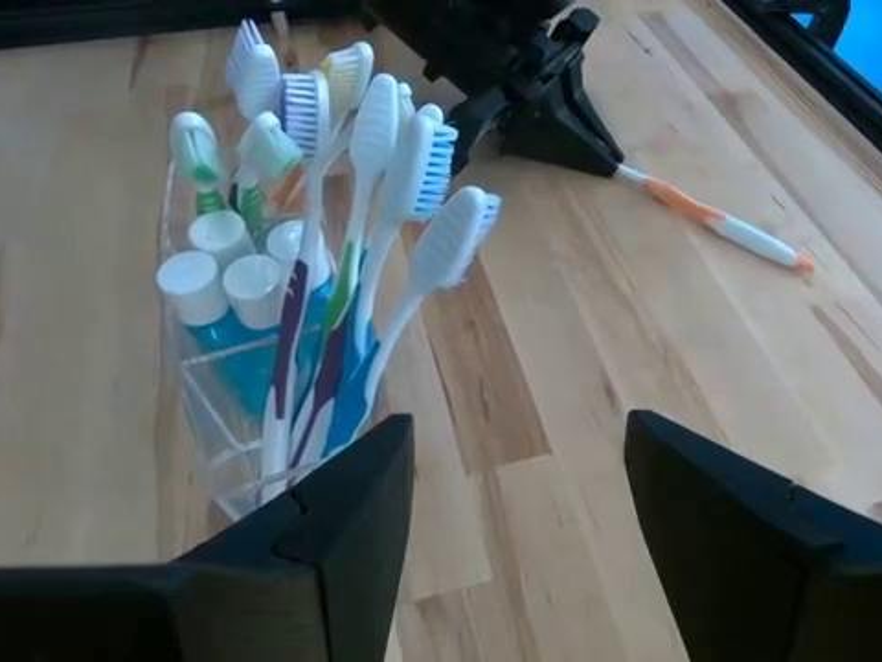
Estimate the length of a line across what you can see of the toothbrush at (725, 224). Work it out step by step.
True size ≈ 13.9 cm
Edges: (618, 168), (811, 270)
Apparent size = sqrt((811 - 618)^2 + (270 - 168)^2) = 218 px
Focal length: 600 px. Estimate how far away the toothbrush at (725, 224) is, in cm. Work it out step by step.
Distance from the camera = focal length * true size / apparent size = 600 * 13.9 / 218 = 38.3 cm
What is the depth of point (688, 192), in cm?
40.4
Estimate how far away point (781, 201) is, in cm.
40.1
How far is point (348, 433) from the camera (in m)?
0.197
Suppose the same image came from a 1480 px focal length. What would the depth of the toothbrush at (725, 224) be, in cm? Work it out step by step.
Distance from the camera = focal length * true size / apparent size = 1480 * 13.9 / 218 = 94.4 cm
